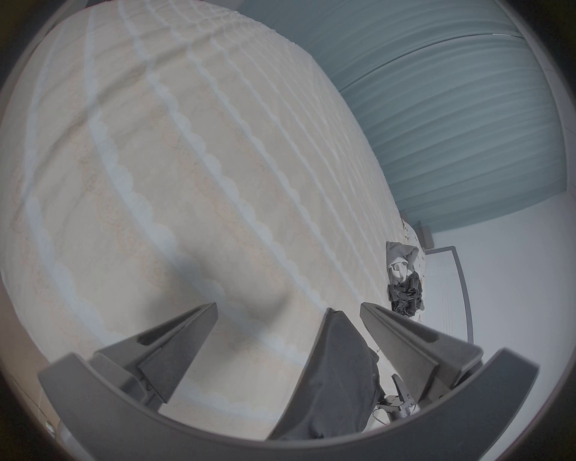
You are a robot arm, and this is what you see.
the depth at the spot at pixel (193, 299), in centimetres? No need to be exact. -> Roughly 10 cm.
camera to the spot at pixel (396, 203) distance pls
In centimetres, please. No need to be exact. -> About 141 cm from the camera.
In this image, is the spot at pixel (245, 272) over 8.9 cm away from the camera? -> Yes.
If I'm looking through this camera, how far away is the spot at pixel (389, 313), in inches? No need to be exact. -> It's about 3 in away.
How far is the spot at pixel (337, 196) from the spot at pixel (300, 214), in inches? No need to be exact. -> I get 5 in.
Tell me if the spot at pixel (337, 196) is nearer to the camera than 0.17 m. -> No.
